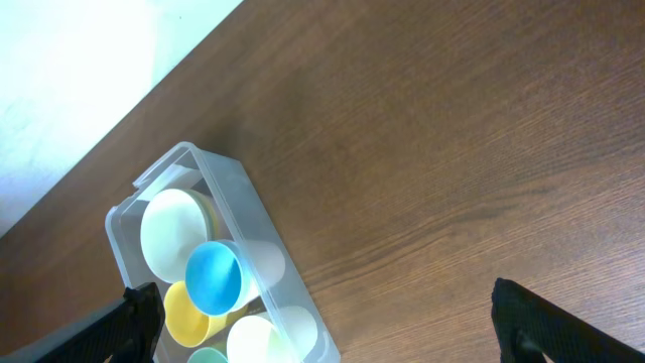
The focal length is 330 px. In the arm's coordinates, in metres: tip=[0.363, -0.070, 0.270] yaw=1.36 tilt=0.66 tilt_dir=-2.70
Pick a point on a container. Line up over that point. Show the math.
Container: pixel (212, 182)
Spot straight below the gripper: (433, 232)
Gap right in the image ~ -0.224 m
Gap up in the image ~ 0.053 m
Image right, in the arm's axes = (cos(yaw), sin(yaw)) = (cos(1.36), sin(1.36)) = (0.209, 0.978)
Image up, in the arm's axes = (-sin(yaw), cos(yaw)) = (-0.978, 0.209)
Move = gap right * image right + gap up * image up = -0.224 * (0.209, 0.978) + 0.053 * (-0.978, 0.209) = (-0.099, -0.208) m
Goal = tip + move = (0.363, -0.070) + (-0.099, -0.208) = (0.264, -0.278) m
Length of the move = sqrt((-0.099)**2 + (-0.208)**2) = 0.230 m
Lined up before the move (within 0.02 m)? 0.230 >= 0.02, so no
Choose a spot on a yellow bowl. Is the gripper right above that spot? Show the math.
Yellow bowl: pixel (191, 326)
Spot straight below the gripper: (433, 232)
Gap right in the image ~ -0.267 m
Gap up in the image ~ -0.116 m
Image right, in the arm's axes = (cos(yaw), sin(yaw)) = (cos(1.36), sin(1.36)) = (0.209, 0.978)
Image up, in the arm's axes = (-sin(yaw), cos(yaw)) = (-0.978, 0.209)
Move = gap right * image right + gap up * image up = -0.267 * (0.209, 0.978) + (-0.116) * (-0.978, 0.209) = (0.058, -0.285) m
Goal = tip + move = (0.363, -0.070) + (0.058, -0.285) = (0.421, -0.355) m
Length of the move = sqrt(0.058**2 + (-0.285)**2) = 0.291 m
Lined up (within 0.02 m)? 0.291 >= 0.02, so no
